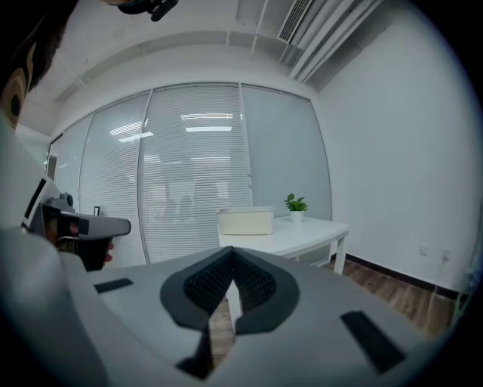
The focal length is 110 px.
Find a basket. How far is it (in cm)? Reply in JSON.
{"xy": [247, 221], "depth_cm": 63.4}
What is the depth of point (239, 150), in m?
1.057
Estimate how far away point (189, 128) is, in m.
0.986
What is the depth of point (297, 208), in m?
0.784
